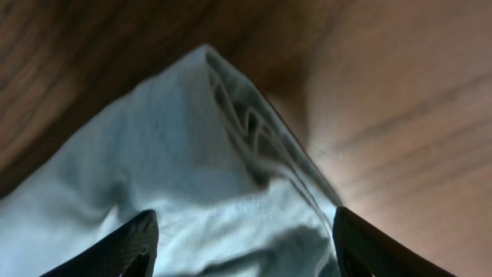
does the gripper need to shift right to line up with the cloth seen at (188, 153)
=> No.
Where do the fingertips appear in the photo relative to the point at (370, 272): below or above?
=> Above.
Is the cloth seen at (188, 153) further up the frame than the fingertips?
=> Yes.
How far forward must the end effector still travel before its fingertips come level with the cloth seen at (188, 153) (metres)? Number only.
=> 0.006
